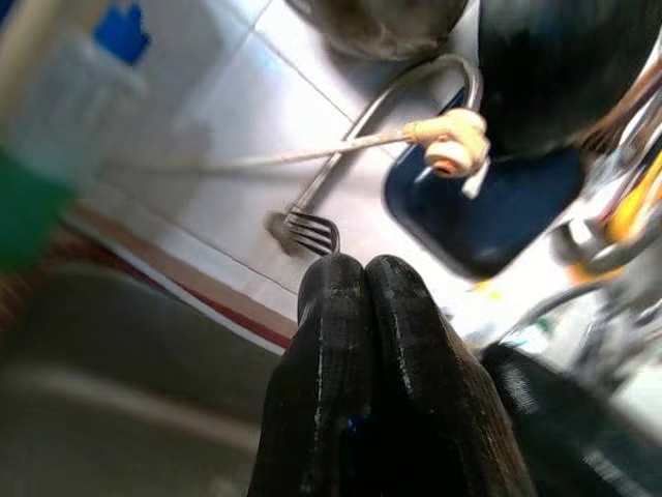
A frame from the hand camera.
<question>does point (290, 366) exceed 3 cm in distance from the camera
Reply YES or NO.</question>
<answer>YES.</answer>
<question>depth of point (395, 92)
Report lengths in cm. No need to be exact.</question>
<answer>52 cm.</answer>
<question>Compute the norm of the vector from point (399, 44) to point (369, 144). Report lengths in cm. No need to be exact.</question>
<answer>11 cm.</answer>
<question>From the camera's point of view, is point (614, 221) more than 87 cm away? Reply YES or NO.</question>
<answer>NO.</answer>
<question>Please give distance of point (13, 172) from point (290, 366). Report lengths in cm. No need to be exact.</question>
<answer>29 cm.</answer>
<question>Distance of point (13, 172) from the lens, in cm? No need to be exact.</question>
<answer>27 cm.</answer>
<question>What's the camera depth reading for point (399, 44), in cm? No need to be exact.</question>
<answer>42 cm.</answer>
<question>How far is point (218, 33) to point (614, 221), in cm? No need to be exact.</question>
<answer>63 cm.</answer>
